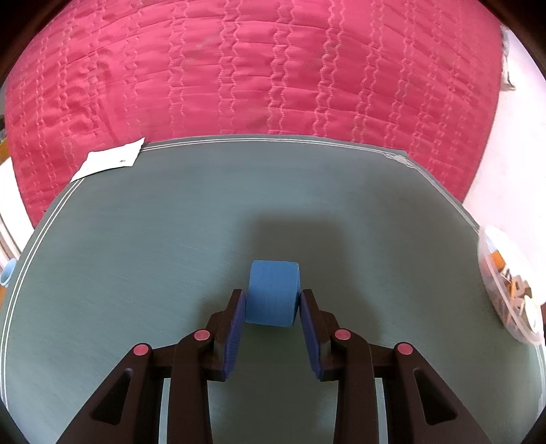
To make 'the blue block at pixel (273, 284) is ___ the camera than the white paper slip' true, which would you put in the blank, farther from or closer to?
=> Closer to.
Scanning the image from left to right, is the blue block at pixel (273, 284) passed before the white paper slip?
=> No.
The white paper slip would fall on which page of a book spread, left or right, if the image is printed mirrored?
=> Right.
